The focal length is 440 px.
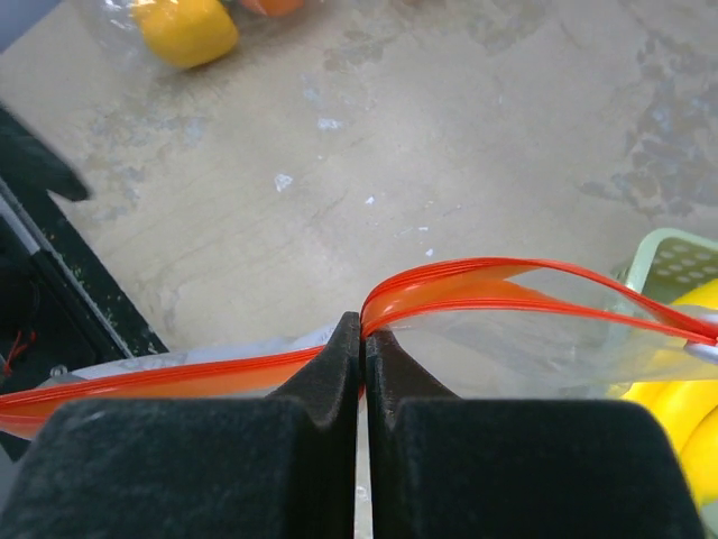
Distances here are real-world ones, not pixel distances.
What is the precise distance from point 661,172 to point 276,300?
35.1cm

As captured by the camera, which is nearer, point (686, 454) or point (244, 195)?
point (686, 454)

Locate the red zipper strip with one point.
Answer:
[493, 281]

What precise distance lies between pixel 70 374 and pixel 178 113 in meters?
0.266

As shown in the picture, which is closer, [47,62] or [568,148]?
[568,148]

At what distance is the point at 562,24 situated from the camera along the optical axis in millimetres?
408

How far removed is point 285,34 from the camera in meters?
0.439

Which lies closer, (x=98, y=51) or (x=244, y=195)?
(x=244, y=195)

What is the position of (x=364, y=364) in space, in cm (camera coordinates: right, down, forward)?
(-0.1, 2.1, 10.5)

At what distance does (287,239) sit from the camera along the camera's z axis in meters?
0.401

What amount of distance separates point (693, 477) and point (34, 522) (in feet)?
1.137

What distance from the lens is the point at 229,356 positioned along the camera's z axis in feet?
1.258

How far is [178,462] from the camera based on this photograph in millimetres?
32

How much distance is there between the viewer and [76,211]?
0.431 metres

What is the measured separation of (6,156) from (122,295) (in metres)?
0.323

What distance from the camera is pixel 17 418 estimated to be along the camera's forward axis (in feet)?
0.412

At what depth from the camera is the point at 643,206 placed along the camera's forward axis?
370mm

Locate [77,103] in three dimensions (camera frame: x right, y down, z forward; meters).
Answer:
(-0.301, -0.179, 0.454)
